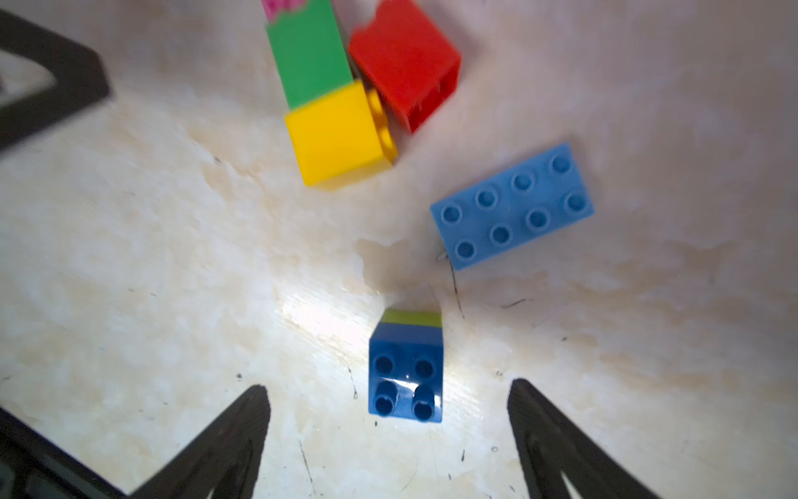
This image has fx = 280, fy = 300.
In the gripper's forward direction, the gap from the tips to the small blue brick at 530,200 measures 2 in.
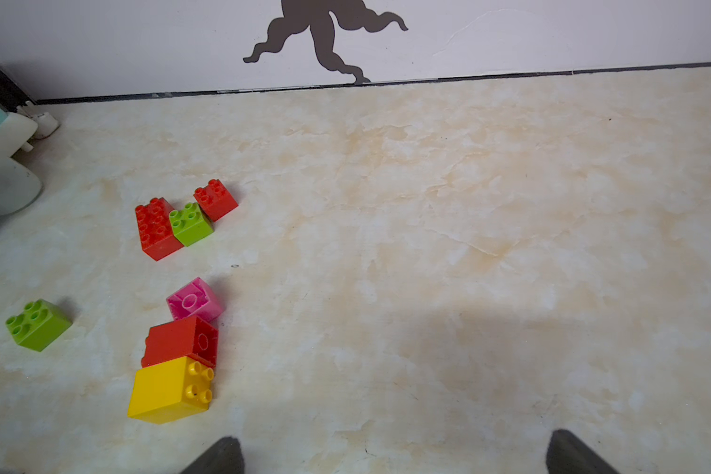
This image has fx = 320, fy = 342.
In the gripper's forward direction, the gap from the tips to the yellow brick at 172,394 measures 4 in.
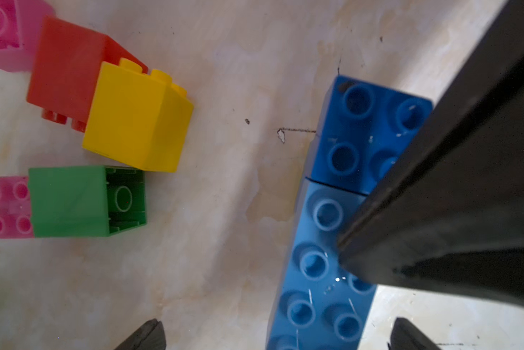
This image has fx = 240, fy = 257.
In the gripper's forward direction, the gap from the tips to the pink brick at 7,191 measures 2 in.
